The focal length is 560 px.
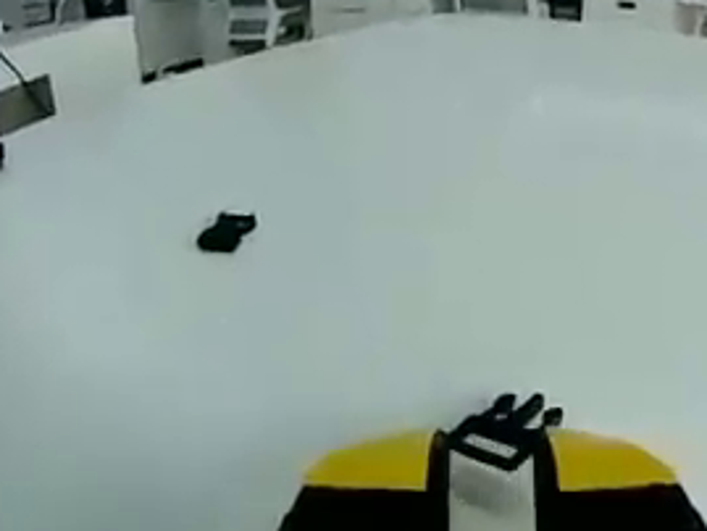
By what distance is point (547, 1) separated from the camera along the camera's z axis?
7.847 feet

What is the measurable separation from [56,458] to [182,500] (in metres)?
0.05

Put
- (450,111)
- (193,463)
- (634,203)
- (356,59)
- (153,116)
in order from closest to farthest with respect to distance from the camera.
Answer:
(193,463) → (634,203) → (450,111) → (153,116) → (356,59)

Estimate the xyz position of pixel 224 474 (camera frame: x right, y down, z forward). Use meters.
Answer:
(-0.039, 0.059, 0.148)

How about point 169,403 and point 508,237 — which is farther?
point 508,237

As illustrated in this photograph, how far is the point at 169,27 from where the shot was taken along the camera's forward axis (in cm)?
455.6

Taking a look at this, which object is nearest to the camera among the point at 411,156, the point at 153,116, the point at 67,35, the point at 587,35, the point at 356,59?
the point at 411,156

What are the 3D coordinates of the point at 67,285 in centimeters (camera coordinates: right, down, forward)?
(-14.0, 1.3, 24.4)

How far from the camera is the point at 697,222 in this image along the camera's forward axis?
9.17 inches

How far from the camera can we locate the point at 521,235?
24.4 cm

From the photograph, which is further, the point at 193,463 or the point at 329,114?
the point at 329,114

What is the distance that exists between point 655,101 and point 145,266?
0.42 m

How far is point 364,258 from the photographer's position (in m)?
0.24

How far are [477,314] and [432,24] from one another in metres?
0.82

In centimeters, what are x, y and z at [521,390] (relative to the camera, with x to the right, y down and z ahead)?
(5.0, 3.9, 16.1)

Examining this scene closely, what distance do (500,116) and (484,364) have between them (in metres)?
0.28

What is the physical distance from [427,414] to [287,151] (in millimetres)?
251

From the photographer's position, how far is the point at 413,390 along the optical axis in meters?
0.17

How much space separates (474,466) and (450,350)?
0.05 meters

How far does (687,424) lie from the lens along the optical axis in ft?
0.45

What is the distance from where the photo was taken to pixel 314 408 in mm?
168

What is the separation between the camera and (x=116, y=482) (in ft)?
0.48
